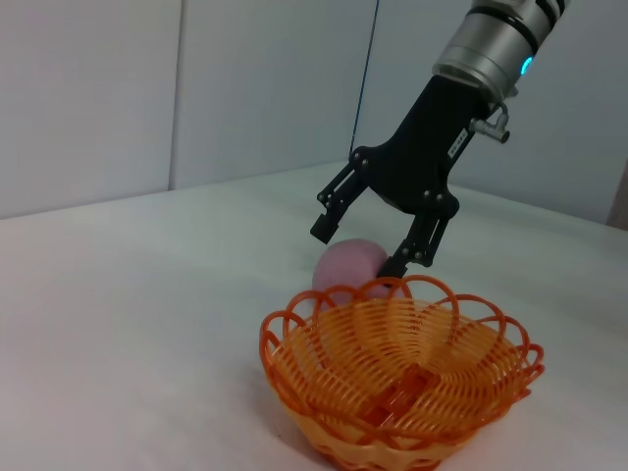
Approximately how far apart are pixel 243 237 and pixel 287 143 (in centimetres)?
25.9

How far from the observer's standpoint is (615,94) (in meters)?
0.74

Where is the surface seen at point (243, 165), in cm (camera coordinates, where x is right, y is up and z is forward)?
(-7.6, 8.7, 71.1)

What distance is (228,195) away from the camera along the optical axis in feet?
2.14

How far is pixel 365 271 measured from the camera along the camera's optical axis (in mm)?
375

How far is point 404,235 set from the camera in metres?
0.61

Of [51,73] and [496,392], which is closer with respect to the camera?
[496,392]

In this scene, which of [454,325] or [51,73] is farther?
[51,73]

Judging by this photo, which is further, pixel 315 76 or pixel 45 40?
pixel 315 76

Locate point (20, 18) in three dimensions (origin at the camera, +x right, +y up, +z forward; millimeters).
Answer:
(-210, 162, 442)

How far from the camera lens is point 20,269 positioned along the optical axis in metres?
0.42

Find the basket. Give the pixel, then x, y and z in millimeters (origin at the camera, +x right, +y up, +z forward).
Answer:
(397,382), at (49, -79, 327)

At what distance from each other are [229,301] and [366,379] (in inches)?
5.21

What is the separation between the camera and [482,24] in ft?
1.18

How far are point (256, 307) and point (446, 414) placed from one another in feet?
0.52

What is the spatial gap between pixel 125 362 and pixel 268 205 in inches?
13.10

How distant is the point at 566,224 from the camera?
0.75 meters

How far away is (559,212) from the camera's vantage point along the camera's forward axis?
0.81 metres
